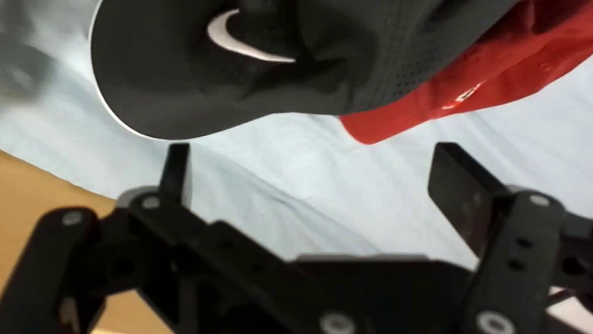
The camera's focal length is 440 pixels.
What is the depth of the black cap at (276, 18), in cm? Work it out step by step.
Physical span ≈ 21.0 cm
Edges: (94, 18), (498, 18)
Apparent span = 498 - 94 = 404 px
Distance = focal length * physical span / apparent span = 440 * 21.0 / 404 = 22.9 cm
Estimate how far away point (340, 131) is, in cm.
50.5
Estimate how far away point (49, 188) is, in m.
0.411
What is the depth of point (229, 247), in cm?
9.1
